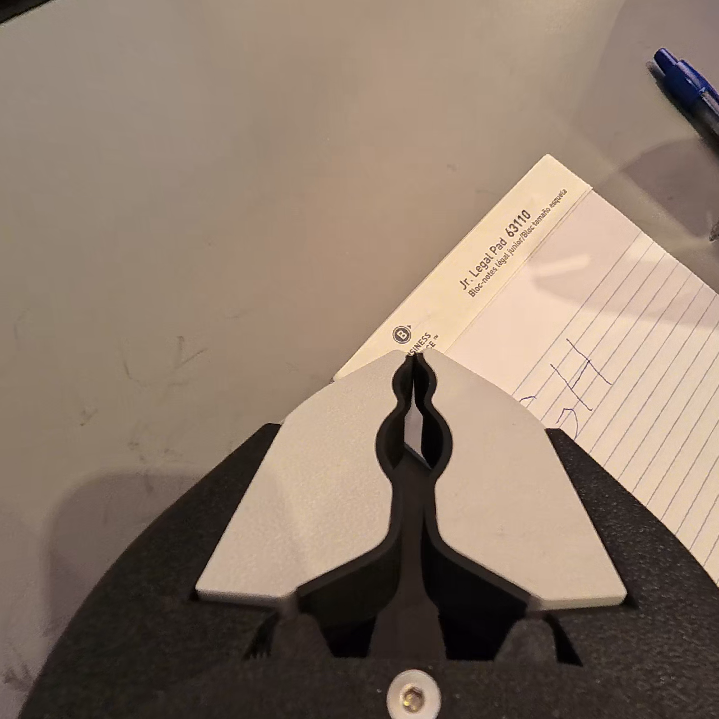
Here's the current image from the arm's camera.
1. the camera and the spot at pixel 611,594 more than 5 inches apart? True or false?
false
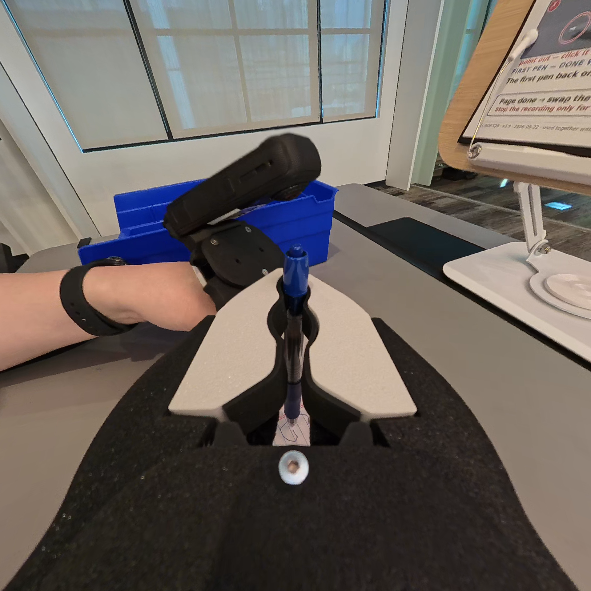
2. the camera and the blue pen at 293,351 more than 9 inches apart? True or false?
false
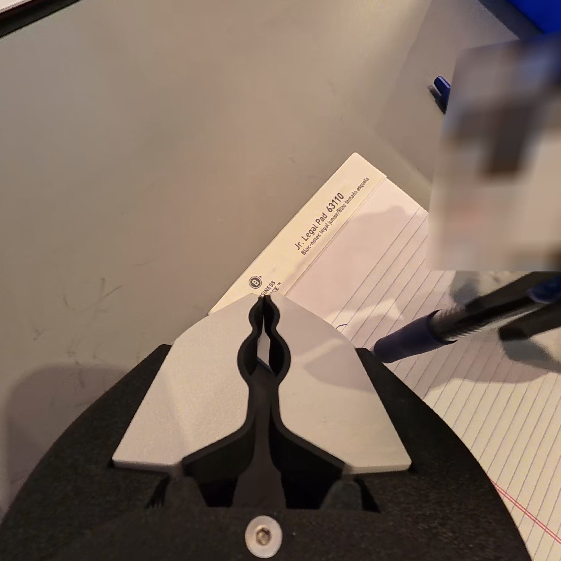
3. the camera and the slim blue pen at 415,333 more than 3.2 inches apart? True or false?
true
